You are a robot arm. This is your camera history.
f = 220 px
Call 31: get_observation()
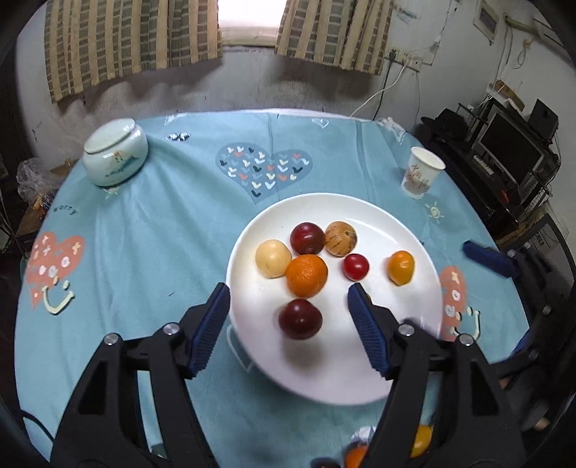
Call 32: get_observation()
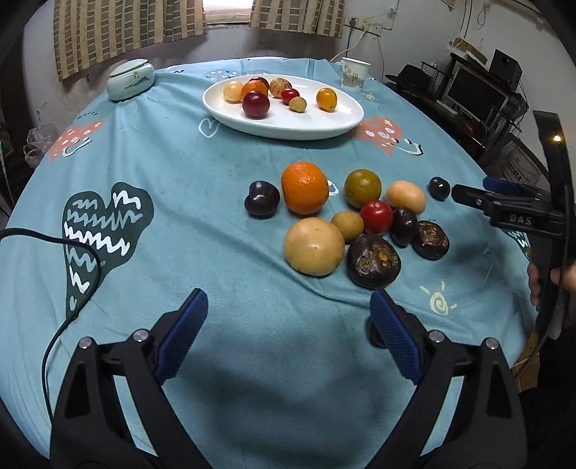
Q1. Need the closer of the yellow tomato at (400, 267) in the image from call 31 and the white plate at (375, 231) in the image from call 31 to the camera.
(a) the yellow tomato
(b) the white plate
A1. a

